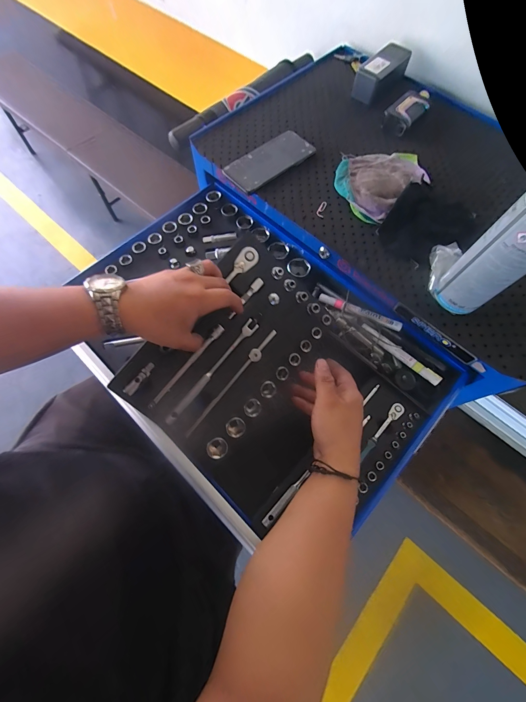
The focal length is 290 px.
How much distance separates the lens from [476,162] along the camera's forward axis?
545mm

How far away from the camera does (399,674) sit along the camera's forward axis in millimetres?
1036

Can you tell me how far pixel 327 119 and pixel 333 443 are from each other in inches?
24.38

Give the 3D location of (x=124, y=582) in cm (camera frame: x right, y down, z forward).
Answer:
(-16.0, 26.6, 33.7)

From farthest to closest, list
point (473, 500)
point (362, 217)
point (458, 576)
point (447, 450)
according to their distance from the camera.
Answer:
point (447, 450) > point (473, 500) > point (458, 576) > point (362, 217)

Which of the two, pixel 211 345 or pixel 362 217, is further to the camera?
pixel 362 217

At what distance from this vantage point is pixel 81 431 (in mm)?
464

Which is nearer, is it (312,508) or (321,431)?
(312,508)

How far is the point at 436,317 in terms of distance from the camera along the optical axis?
1.387 feet

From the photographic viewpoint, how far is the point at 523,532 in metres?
1.101

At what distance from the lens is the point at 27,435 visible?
46.4 cm

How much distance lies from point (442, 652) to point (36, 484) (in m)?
1.411

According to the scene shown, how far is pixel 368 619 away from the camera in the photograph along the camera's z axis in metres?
1.029

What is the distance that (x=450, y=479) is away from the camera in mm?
1278

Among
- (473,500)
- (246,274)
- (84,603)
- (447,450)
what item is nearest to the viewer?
(84,603)

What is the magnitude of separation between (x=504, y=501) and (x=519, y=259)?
51.09 inches

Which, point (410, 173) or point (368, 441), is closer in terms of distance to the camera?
point (368, 441)

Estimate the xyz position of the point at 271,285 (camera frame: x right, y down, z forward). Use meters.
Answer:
(0.013, -0.097, 0.432)

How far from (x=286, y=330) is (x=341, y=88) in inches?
22.76

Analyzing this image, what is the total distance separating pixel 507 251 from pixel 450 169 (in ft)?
1.064

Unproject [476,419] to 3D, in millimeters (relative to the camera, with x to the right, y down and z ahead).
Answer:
(950, 307, 1307)

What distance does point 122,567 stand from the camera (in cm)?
34.6

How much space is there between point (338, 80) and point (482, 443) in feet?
4.644
